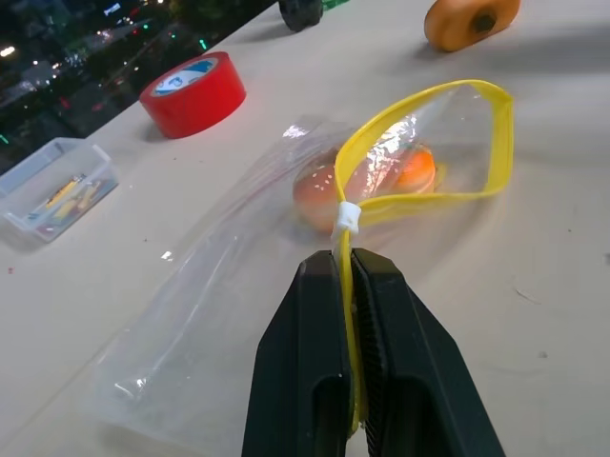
### Depth reading at the spot at (353,268)?
Around 8.8 cm

### i need the depth for the bag located at (249,287)
Answer "none" if you can't see it.
Around 19.4 cm

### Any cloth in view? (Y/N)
N

